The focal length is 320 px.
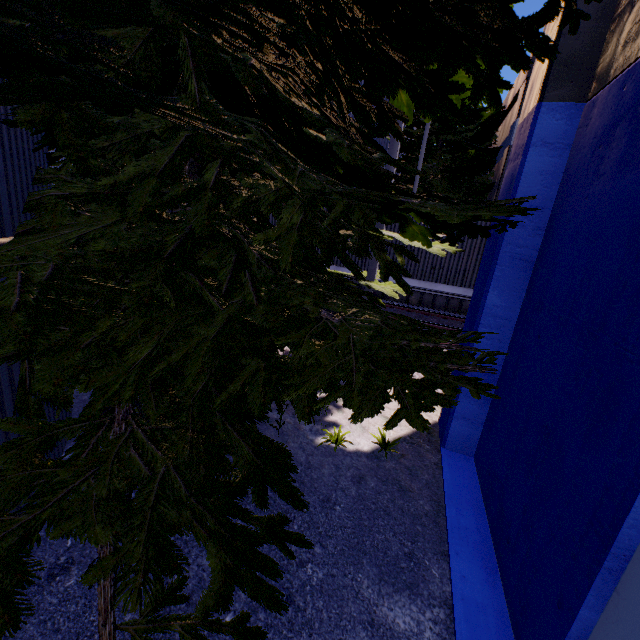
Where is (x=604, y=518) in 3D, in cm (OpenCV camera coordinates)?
(184, 128, 206)

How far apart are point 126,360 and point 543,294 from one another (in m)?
4.32

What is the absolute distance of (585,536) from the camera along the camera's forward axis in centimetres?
220

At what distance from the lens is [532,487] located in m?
3.07

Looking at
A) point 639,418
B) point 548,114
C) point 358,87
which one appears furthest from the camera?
point 548,114

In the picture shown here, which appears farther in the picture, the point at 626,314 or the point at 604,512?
the point at 626,314

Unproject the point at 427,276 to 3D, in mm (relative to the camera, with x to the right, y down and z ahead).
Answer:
(3926, -1589, 11688)

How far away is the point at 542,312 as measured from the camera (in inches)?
146

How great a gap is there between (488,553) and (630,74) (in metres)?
4.98

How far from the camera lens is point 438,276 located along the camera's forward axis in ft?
37.9

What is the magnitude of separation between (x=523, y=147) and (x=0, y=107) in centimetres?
545

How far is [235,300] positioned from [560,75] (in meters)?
4.61

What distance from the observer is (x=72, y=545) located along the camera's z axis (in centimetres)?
313

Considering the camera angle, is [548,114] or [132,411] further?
[548,114]

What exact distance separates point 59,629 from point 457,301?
1176cm

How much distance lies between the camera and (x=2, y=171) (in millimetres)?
2590

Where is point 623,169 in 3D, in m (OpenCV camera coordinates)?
(2.56, -1.27, 2.70)

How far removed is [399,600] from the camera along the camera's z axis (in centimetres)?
304

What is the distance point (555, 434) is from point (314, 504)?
2743 mm

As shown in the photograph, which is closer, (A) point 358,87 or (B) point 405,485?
(A) point 358,87

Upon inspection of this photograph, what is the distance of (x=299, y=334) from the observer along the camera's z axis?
2225 mm

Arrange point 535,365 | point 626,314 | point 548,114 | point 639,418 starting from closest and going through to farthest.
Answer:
1. point 639,418
2. point 626,314
3. point 535,365
4. point 548,114

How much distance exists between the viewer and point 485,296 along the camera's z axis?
4.59 m
